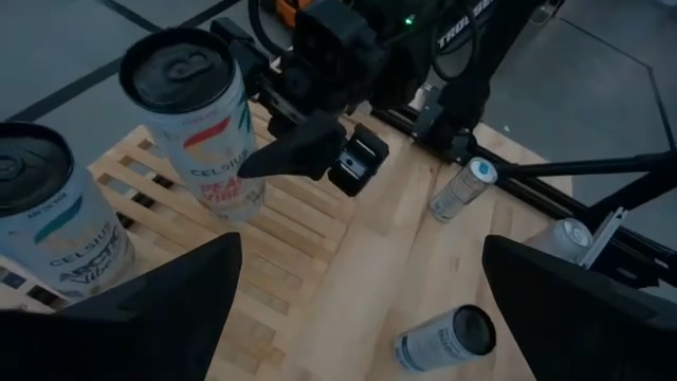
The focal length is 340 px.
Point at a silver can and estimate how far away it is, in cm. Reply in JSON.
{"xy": [471, 181], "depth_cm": 56.8}
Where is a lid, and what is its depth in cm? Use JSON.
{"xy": [36, 159], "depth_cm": 16.6}
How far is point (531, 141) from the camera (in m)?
2.469
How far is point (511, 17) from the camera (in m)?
0.488
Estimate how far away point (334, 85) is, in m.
0.288
